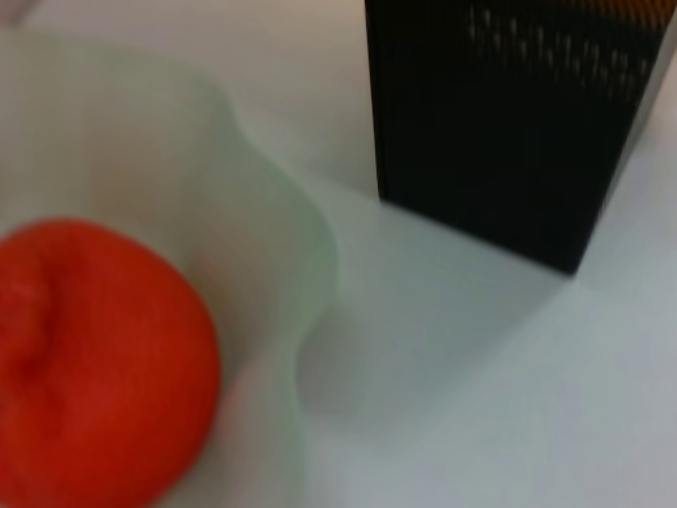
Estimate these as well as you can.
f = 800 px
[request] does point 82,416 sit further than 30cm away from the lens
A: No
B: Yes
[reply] A: No
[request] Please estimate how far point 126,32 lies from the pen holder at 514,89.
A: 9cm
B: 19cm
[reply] B: 19cm
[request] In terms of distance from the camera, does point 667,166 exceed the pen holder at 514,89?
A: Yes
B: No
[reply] A: Yes
